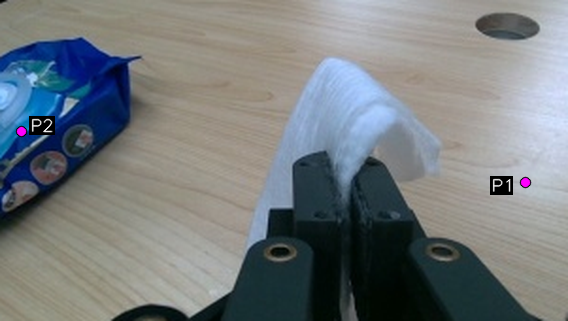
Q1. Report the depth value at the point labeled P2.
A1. It's about 253 millimetres away.

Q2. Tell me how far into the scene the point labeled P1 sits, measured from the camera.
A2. It's 218 millimetres away.

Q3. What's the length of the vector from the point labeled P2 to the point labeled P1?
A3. It comes to 294 millimetres.

